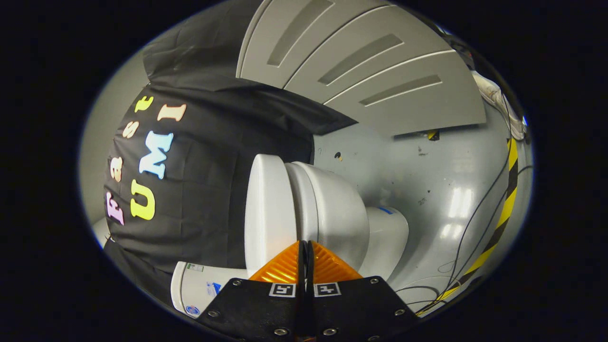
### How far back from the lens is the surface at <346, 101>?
Around 30.9 cm.

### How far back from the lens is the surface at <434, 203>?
Around 32.1 cm.

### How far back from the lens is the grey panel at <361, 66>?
Around 18.0 cm.

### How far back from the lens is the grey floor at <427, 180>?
Around 35.5 cm.

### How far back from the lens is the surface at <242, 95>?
Around 89.3 cm.

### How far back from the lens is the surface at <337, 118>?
Around 86.5 cm.

